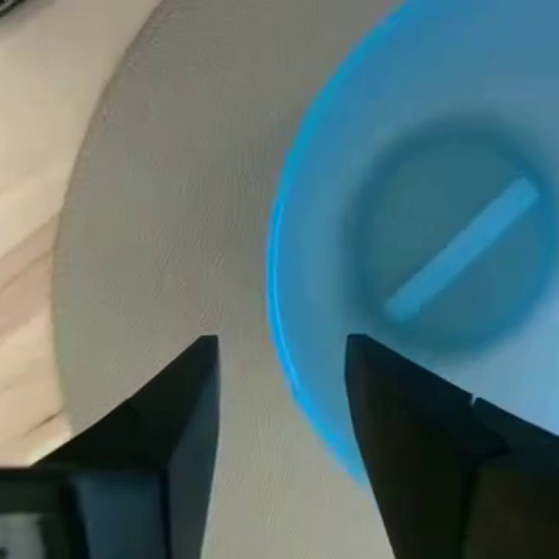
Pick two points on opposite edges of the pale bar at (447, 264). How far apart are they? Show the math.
True size ≈ 7.7 cm
Endpoints: (393, 316), (533, 184)
Apparent size = sqrt((533 - 393)^2 + (316 - 184)^2) = 192 px
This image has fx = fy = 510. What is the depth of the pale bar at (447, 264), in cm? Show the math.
Depth = focal length * true size / apparent size = 510 * 7.7 / 192 = 20.5 cm
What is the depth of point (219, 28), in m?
0.188
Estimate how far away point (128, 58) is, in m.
0.187
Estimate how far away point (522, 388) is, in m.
0.216
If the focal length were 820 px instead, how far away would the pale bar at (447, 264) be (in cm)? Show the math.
Depth = focal length * true size / apparent size = 820 * 7.7 / 192 = 32.9 cm
